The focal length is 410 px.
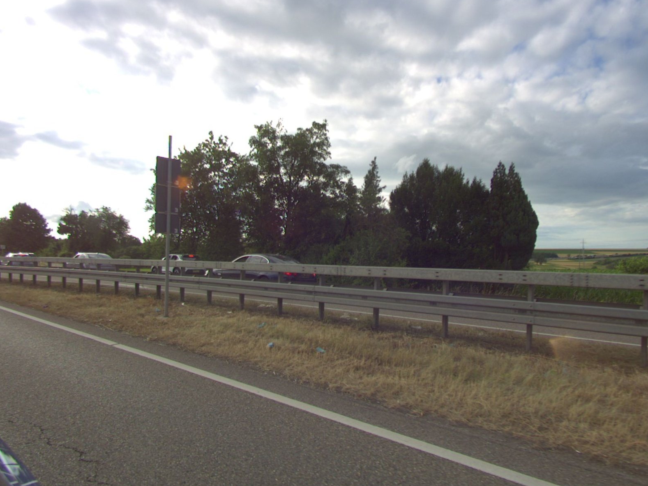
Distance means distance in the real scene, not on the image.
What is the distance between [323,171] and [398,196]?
17.4ft

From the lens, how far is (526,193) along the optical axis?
956 inches

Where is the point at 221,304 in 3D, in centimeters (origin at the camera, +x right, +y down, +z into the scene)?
(-287, 167, 1150)

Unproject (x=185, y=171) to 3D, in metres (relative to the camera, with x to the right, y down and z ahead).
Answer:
(-10.19, -5.10, 30.17)

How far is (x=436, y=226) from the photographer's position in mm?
25522

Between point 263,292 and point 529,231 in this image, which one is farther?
point 529,231

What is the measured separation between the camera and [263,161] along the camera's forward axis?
1006 inches

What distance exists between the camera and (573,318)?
5288mm

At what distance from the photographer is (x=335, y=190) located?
27467mm

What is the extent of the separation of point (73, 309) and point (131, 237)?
41.1 meters

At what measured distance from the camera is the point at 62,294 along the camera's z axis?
44.9ft

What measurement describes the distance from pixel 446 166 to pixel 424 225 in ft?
13.2

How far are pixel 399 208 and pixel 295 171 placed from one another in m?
7.43

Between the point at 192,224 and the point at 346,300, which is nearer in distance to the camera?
the point at 346,300

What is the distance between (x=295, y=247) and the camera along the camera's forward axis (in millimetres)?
27364

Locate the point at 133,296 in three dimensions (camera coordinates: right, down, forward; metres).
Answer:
(-6.25, 1.70, 13.42)

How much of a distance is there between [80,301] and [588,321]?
1257cm

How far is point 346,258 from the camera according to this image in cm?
2347

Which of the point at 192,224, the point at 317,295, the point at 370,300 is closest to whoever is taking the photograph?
the point at 370,300

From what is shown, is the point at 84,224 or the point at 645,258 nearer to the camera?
the point at 84,224

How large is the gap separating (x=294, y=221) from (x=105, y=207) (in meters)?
30.1

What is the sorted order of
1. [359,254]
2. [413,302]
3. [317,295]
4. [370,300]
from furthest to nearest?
[359,254] > [317,295] > [370,300] > [413,302]

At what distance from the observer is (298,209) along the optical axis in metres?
25.8
